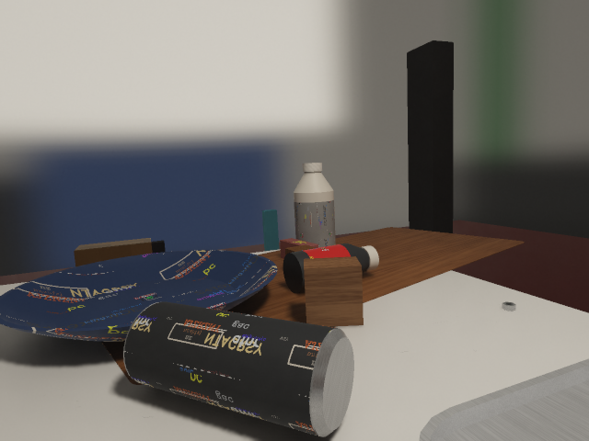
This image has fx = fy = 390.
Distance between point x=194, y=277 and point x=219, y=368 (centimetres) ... 29.9 centimeters
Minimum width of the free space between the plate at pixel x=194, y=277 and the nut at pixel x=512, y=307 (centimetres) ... 21.2 centimeters
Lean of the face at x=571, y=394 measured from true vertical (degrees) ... 90°
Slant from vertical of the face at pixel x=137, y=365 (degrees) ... 3°
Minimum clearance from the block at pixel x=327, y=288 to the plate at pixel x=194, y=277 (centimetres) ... 3.1 centimeters
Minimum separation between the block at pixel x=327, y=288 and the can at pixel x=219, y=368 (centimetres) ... 8.5 centimeters
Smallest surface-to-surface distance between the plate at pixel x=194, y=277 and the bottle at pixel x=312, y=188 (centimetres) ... 11.3 centimeters
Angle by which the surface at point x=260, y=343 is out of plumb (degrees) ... 55°
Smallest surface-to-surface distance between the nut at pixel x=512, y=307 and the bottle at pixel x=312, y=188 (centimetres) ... 26.9 centimeters
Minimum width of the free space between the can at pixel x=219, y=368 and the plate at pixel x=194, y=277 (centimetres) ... 0.7 centimeters
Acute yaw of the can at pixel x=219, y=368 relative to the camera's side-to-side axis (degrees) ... 27°
